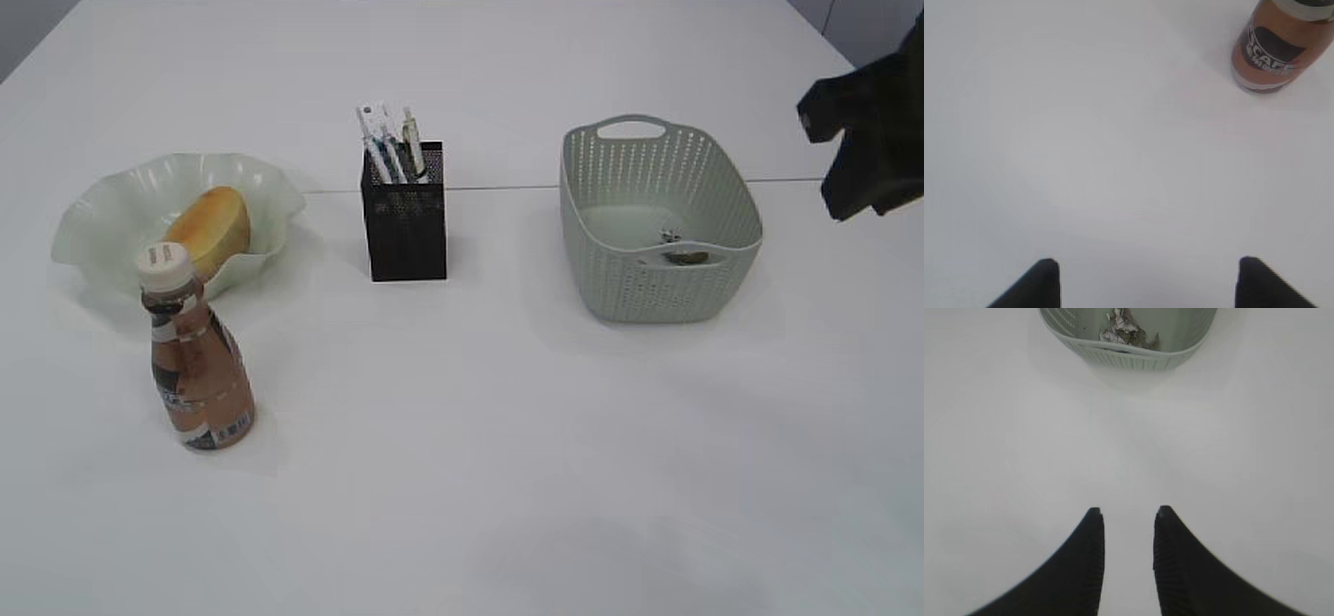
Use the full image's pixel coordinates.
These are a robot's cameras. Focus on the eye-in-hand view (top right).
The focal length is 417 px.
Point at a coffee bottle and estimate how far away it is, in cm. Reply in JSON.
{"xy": [1287, 41], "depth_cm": 26.6}
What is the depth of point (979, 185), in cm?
33.1
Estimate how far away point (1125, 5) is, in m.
0.356
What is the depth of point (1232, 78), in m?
0.351
